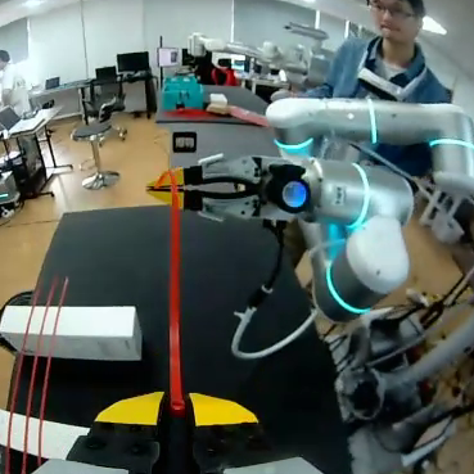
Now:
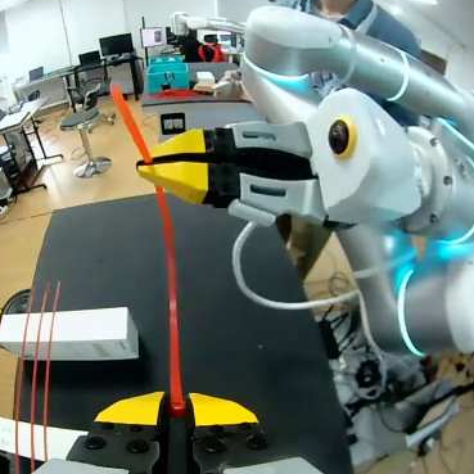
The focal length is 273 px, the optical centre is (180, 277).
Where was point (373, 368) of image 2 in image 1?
[370, 389]
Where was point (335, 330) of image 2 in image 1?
[334, 352]
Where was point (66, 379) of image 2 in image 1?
[66, 376]
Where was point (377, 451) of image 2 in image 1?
[372, 471]
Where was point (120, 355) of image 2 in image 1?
[123, 355]
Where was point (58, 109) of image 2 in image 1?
[70, 121]
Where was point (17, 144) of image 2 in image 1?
[28, 150]
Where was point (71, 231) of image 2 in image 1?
[80, 234]
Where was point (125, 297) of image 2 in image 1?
[130, 299]
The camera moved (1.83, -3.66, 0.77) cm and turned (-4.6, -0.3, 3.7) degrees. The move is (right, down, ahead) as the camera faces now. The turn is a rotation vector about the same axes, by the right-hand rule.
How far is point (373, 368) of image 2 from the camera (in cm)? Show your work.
Match in image 1: (370, 389)
Lens distortion: too large to triangulate
Depth by eye ≈ 97.6 cm
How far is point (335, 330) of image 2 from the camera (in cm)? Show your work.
Match in image 1: (334, 352)
Lens distortion: too large to triangulate
Depth by eye ≈ 121.1 cm
